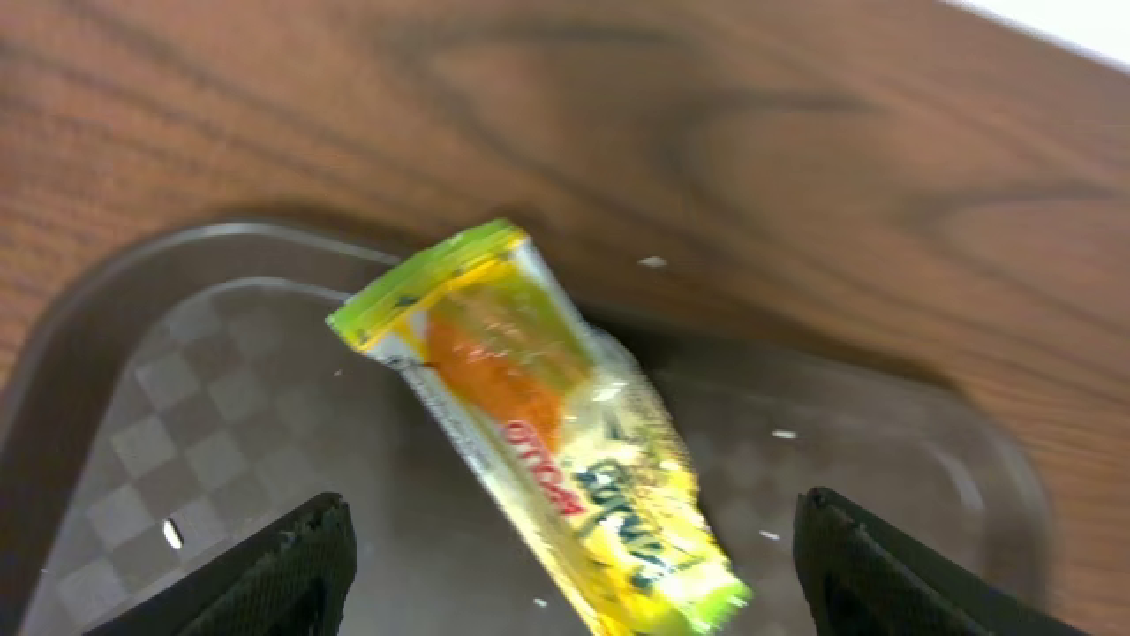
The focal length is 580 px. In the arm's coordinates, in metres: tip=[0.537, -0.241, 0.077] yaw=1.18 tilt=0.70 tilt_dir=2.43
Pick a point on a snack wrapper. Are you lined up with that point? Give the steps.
Snack wrapper: at (535, 391)
Going straight down, the gripper lands at: (504, 488)
Error right in the picture: about 0.006 m
Error up in the picture: about 0.026 m
Picture right, in the arm's axes = (cos(yaw), sin(yaw)) = (cos(1.18), sin(1.18)) = (0.381, 0.925)
Picture up, in the arm's axes = (-sin(yaw), cos(yaw)) = (-0.925, 0.381)
Move = error right * picture right + error up * picture up = 0.006 * (0.381, 0.925) + 0.026 * (-0.925, 0.381) = (-0.022, 0.015) m
Target = tip + move = (0.537, -0.241) + (-0.022, 0.015) = (0.515, -0.226) m
Distance to move = sqrt((-0.022)^2 + 0.015^2) = 0.027 m
Lined up (within 0.02 m)? 0.027 >= 0.02, so no
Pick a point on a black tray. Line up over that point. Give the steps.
Black tray: at (198, 412)
Going straight down, the gripper lands at: (504, 488)
Error right in the picture: about -0.082 m
Error up in the picture: about 0.019 m
Picture right, in the arm's axes = (cos(yaw), sin(yaw)) = (cos(1.18), sin(1.18)) = (0.381, 0.925)
Picture up, in the arm's axes = (-sin(yaw), cos(yaw)) = (-0.925, 0.381)
Move = error right * picture right + error up * picture up = -0.082 * (0.381, 0.925) + 0.019 * (-0.925, 0.381) = (-0.049, -0.069) m
Target = tip + move = (0.537, -0.241) + (-0.049, -0.069) = (0.488, -0.310) m
Distance to move = sqrt((-0.049)^2 + (-0.069)^2) = 0.085 m
Lined up to begin with (within 0.02 m)? 0.085 >= 0.02, so no
